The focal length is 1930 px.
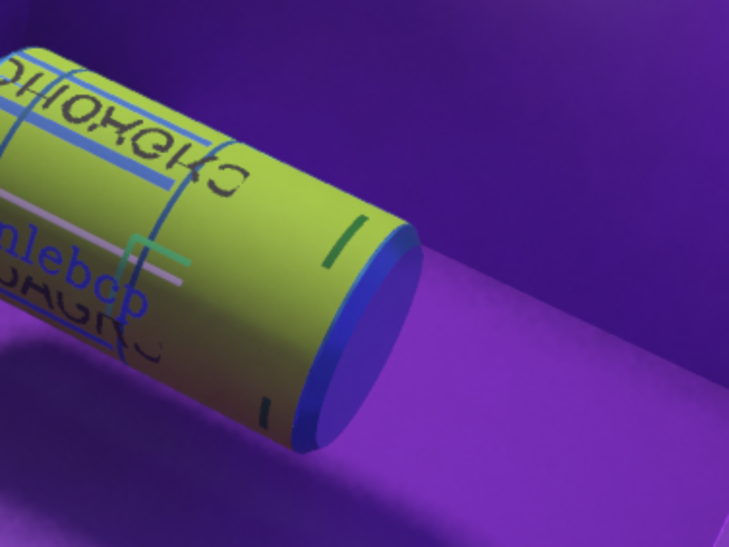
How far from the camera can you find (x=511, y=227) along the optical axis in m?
0.636

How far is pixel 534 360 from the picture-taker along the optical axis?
61.7 centimetres

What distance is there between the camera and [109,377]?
560mm

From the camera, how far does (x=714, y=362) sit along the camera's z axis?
62.8 centimetres

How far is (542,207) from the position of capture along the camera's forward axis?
2.060 ft

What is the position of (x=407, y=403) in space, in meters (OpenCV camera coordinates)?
(0.013, 0.039, 0.585)

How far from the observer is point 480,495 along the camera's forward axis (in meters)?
0.559

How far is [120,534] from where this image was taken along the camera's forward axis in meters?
0.511

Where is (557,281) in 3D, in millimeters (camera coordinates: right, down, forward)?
(64, 3, 639)

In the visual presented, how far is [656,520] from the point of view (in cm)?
56.9

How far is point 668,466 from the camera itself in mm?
591
